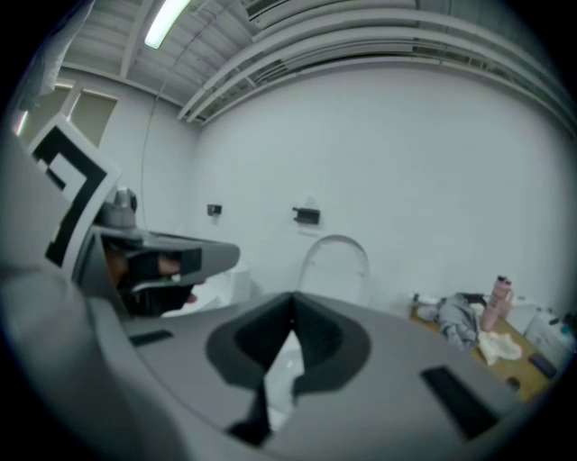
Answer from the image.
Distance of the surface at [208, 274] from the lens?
About 3.9 inches
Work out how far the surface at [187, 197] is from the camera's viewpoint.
About 78.5 inches
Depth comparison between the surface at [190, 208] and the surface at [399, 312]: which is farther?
The surface at [190, 208]
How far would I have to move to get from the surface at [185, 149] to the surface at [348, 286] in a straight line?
About 118.2 inches
